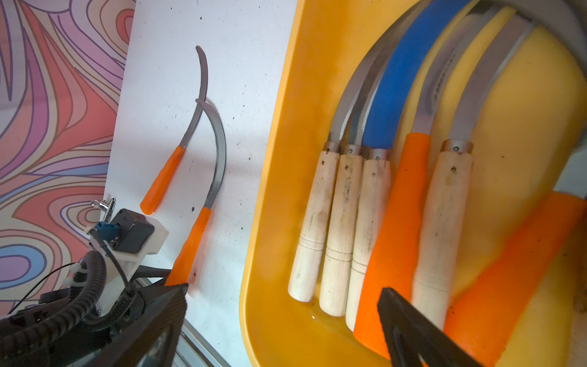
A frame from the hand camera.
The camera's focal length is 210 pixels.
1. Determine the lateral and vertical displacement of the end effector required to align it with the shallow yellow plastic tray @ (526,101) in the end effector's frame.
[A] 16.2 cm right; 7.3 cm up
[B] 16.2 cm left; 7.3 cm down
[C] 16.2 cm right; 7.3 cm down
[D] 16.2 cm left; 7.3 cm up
A
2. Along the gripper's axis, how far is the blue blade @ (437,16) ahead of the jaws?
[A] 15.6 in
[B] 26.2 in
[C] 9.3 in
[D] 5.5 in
D
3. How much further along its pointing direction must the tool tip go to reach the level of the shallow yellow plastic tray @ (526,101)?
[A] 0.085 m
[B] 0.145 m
A
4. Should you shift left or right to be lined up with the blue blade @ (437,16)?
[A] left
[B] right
B
